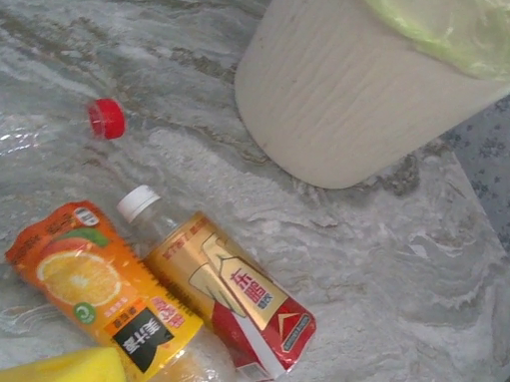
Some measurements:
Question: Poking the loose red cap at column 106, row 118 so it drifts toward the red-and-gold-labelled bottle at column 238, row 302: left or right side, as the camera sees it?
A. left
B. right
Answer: A

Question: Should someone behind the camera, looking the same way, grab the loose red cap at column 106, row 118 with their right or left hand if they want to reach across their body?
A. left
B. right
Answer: B

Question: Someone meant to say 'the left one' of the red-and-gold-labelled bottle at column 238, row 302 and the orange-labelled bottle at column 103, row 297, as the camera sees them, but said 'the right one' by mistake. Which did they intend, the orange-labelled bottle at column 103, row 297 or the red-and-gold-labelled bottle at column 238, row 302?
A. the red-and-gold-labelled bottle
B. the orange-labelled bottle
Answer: B

